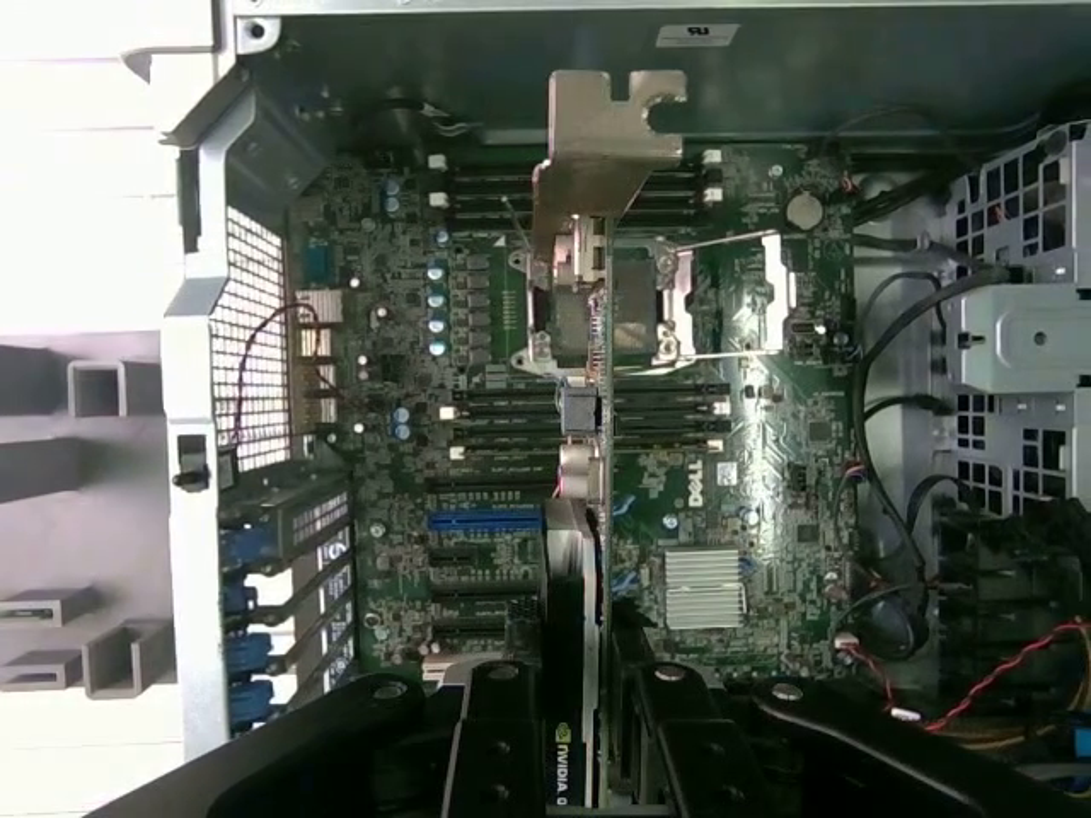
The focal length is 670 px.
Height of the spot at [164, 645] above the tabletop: 2.1 cm.
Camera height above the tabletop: 39.2 cm.
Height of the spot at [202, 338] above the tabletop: 16.7 cm.
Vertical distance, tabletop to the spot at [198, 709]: 16.6 cm.
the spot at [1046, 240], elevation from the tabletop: 7.4 cm.
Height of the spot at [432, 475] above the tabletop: 1.6 cm.
